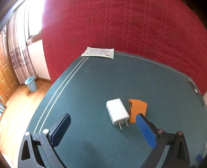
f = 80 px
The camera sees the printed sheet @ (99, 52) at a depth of 0.339 m.
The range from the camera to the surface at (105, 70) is 0.252 m.
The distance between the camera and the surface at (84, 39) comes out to 0.376 m.
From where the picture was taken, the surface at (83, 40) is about 0.382 m away.
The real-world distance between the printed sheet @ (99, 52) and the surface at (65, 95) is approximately 0.259 m.
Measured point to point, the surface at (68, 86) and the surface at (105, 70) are 0.125 m apart.
